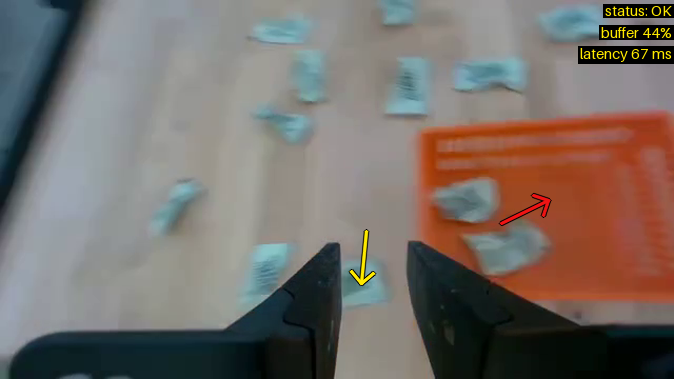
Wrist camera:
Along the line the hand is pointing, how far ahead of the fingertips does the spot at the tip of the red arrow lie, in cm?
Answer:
14.1 centimetres ahead.
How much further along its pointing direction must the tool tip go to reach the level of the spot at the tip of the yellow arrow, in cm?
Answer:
Approx. 12.5 centimetres.
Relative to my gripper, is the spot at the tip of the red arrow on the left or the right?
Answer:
Looks like right.
